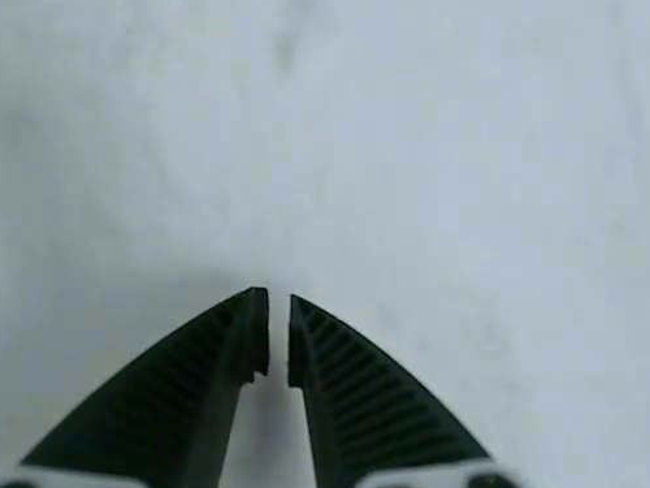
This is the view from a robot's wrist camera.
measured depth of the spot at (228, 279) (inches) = 6.1
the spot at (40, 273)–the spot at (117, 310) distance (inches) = 1.0
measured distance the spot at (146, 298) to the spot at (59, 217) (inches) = 1.3
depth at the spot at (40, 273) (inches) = 6.2
